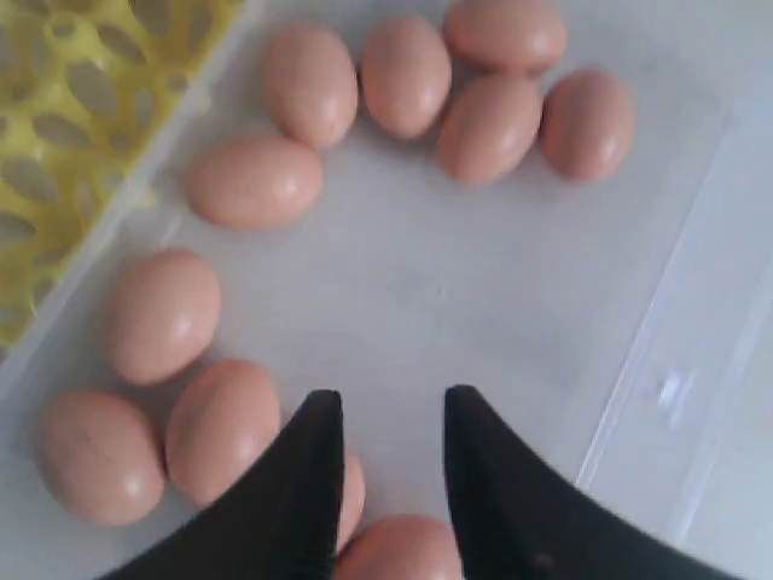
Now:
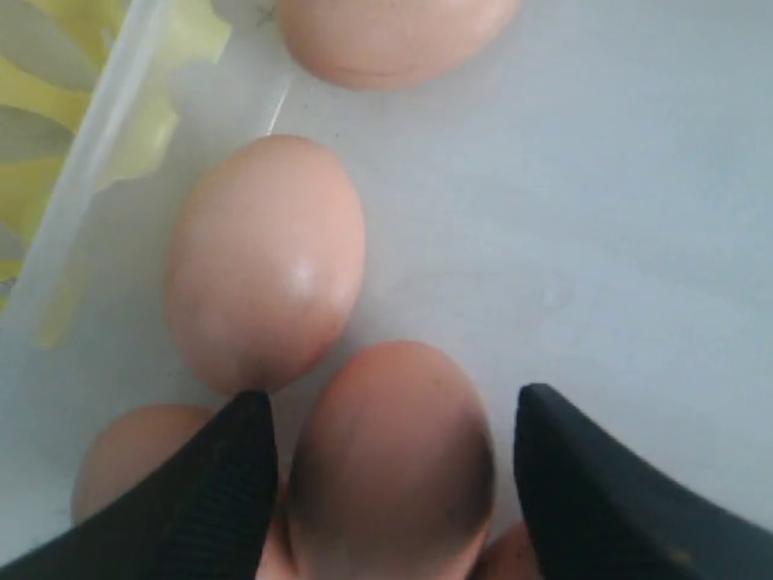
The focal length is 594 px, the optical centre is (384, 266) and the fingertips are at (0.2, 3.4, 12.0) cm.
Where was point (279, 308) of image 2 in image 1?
[169, 340]
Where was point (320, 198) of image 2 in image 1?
[197, 285]
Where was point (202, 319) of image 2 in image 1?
[126, 344]
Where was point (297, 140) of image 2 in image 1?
[187, 255]
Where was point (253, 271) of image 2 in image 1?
[157, 321]
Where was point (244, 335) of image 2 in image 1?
[148, 353]
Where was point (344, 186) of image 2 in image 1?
[211, 279]
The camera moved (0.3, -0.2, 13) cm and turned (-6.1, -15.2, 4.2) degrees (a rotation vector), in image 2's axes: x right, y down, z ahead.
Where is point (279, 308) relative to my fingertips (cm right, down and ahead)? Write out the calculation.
In image 1: (169, 340)
Lens distortion: small
Without the rotation = (169, 340) rotated by (6.1, 15.2, -4.2) degrees = (339, 283)
Shift in x = 339 - 279 = 60 px
Pixels from centre = 339 - 384 = -45 px
Depth = (focal length · move right - pixels from centre · move ahead) / shift = (594 · 0.3 - (-45) · 13) / 60 = (178.2 - (-585)) / 60 = 763.2 / 60 = 12.7 cm
Right of the camera = (x - centre x) · depth / focal length = (279 - 384) · 12.7 / 594 = -2.2 cm
Down from the camera = (y - centre y) · depth / focal length = (308 - 266) · 12.7 / 594 = 0.9 cm
From the fingertips = (right, down, depth) - fingertips = (-2.2, 0.9, 12.7) - (0.2, 3.4, 12.0) = (-2.4, -2.5, 0.7) cm
If I closed now, would that point be between the fingertips? no
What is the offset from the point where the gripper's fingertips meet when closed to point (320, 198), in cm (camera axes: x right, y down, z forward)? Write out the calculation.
In image 1: (197, 285)
Lens distortion: small
Without the rotation = (197, 285) rotated by (6.1, 15.2, -4.2) degrees = (360, 229)
Shift in x = 360 - 320 = 40 px
Pixels from centre = 360 - 384 = -24 px
Depth = (focal length · move right - pixels from centre · move ahead) / shift = (594 · 0.3 - (-24) · 13) / 40 = (178.2 - (-312)) / 40 = 490.2 / 40 = 12.3 cm
Right of the camera = (x - centre x) · depth / focal length = (320 - 384) · 12.3 / 594 = -1.3 cm
Down from the camera = (y - centre y) · depth / focal length = (198 - 266) · 12.3 / 594 = -1.4 cm
From the fingertips = (right, down, depth) - fingertips = (-1.3, -1.4, 12.3) - (0.2, 3.4, 12.0) = (-1.5, -4.8, 0.3) cm
If I closed now, would that point be between the fingertips? no
